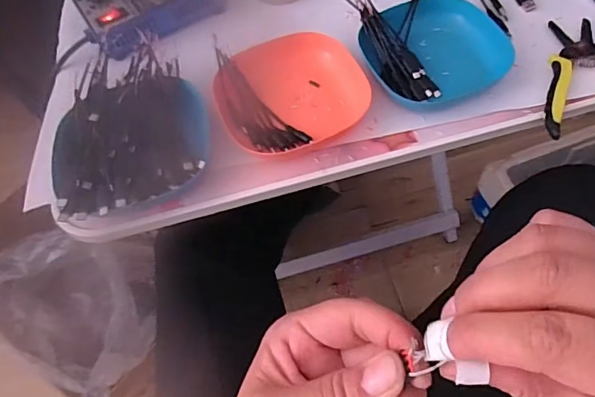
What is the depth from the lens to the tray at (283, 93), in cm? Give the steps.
Edge pixels: (213, 93), (372, 93)
Physical size across the view ≈ 15.5 cm
Size in the image = 372 - 213 = 159 px
Focal length ≈ 470 px
Distance = focal length × physical size / size in the image = 470 × 15.5 / 159 = 45.8 cm
